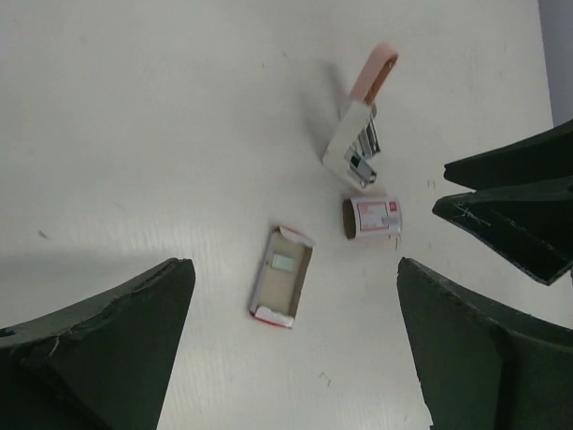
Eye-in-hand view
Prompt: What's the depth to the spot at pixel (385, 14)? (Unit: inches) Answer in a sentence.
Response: The distance from the camera to the spot at pixel (385, 14) is 16.2 in.

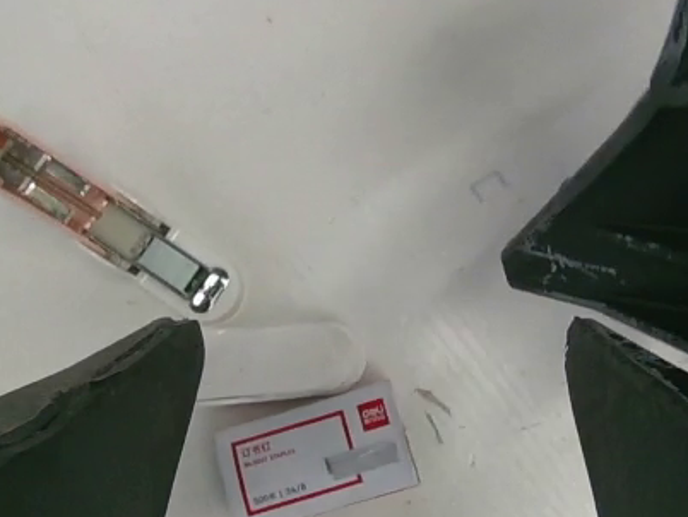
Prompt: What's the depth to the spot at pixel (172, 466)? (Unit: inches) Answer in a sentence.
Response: The distance from the camera to the spot at pixel (172, 466) is 5.4 in.

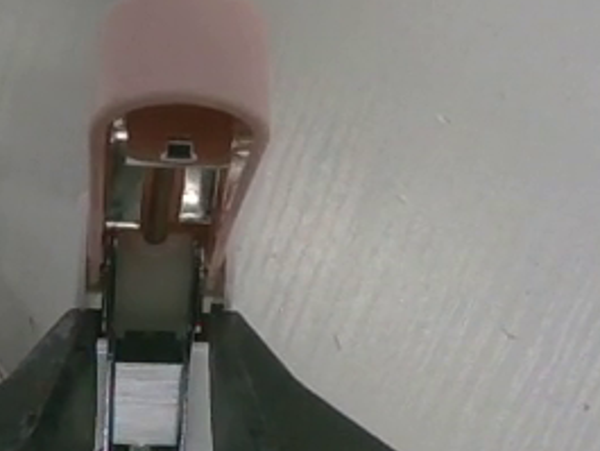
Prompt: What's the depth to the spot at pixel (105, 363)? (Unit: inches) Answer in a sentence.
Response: The distance from the camera to the spot at pixel (105, 363) is 6.1 in.

